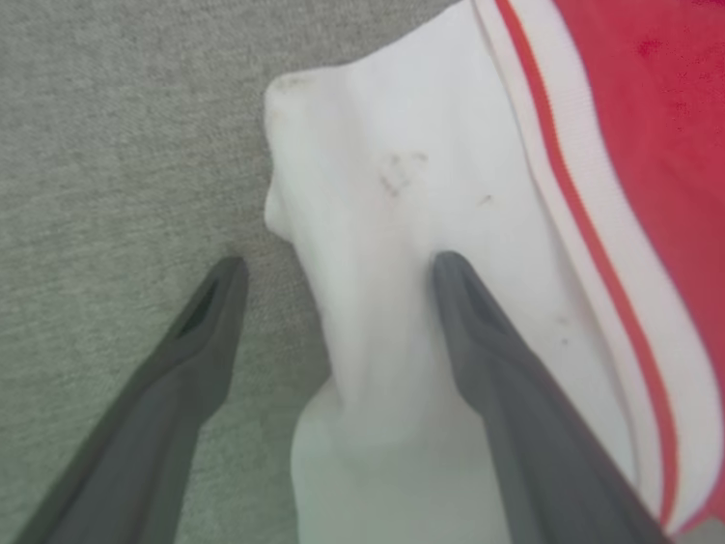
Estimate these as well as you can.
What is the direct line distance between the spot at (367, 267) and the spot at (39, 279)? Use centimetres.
Roughly 7.3 centimetres.
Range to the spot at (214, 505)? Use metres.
About 0.111 metres from the camera.
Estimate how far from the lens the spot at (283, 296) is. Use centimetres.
Somewhere near 11.1 centimetres.
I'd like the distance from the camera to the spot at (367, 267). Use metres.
0.106 metres from the camera.
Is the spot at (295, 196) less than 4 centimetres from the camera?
nope
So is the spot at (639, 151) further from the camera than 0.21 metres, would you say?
nope
